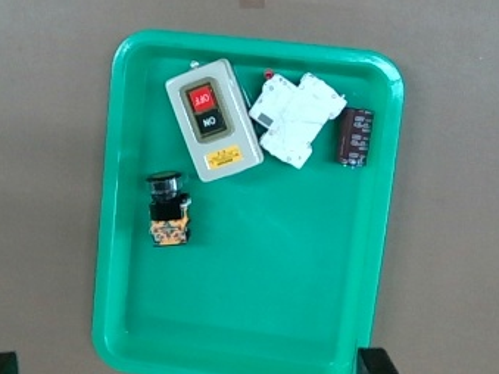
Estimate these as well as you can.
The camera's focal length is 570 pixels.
Query: Where's the green tray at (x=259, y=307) relative to the claw, left or right?
Result: right
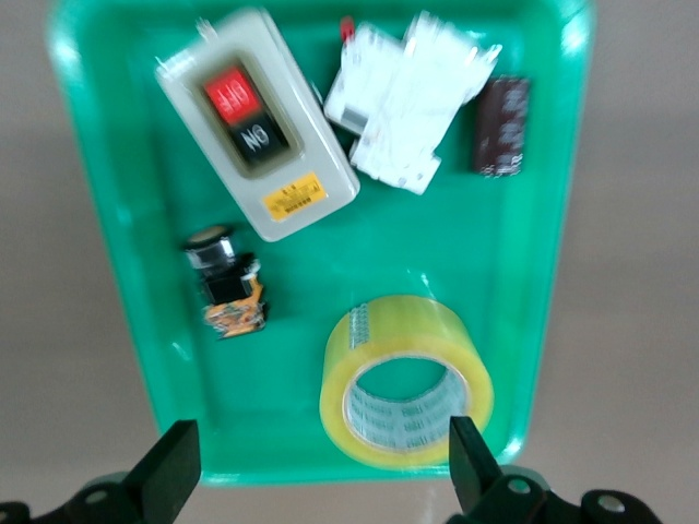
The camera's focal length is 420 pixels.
Query: Where's the green tray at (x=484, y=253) relative to the claw, left or right?
Result: right
